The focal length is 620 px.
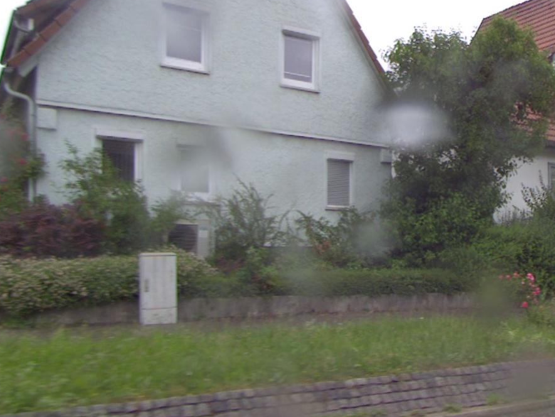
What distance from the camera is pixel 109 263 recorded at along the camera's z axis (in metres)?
9.26

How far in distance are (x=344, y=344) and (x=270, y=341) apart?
2.52 ft

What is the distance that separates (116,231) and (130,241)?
327 mm

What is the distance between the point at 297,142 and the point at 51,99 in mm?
4493

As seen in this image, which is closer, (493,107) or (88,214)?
(88,214)

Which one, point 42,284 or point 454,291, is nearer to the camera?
point 42,284

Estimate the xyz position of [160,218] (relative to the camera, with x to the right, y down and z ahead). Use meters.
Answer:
(-1.85, 0.18, 10.54)

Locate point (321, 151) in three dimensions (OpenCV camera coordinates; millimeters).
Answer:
(962, -1153, 13163)

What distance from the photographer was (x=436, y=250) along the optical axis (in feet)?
38.6

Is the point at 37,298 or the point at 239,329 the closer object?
the point at 239,329

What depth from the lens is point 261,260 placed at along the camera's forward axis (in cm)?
1058

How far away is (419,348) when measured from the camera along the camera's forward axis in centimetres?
608

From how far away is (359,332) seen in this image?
22.5 ft

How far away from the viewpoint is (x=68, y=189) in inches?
435

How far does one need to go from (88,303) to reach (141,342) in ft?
11.0

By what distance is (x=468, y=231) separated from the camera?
1187 cm

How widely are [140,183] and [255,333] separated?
5.64 m

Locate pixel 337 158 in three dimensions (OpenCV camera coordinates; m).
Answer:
(1.31, -1.03, 13.37)

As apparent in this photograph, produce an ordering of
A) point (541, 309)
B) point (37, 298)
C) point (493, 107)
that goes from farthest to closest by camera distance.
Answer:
point (493, 107)
point (37, 298)
point (541, 309)

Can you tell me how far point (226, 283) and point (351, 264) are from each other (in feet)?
8.28

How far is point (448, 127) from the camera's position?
12.5 metres

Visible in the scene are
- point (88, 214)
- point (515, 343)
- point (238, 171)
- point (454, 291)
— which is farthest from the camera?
point (238, 171)

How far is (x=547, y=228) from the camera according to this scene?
1215 centimetres
